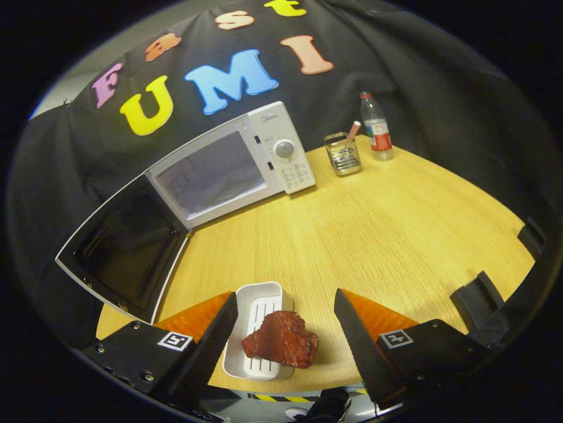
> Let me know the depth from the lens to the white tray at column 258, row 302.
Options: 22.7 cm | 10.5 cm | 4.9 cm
22.7 cm
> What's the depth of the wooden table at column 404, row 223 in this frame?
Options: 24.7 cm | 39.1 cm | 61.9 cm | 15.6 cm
24.7 cm
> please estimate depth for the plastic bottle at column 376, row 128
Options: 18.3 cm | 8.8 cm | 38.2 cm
38.2 cm
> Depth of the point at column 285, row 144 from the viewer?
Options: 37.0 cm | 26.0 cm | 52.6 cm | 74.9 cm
37.0 cm
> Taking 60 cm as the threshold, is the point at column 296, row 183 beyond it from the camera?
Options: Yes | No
No
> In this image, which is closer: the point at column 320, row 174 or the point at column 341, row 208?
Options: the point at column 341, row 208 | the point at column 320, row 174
the point at column 341, row 208
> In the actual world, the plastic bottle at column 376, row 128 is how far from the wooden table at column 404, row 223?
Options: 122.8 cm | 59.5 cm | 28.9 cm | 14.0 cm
28.9 cm
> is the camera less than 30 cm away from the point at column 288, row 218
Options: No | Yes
No
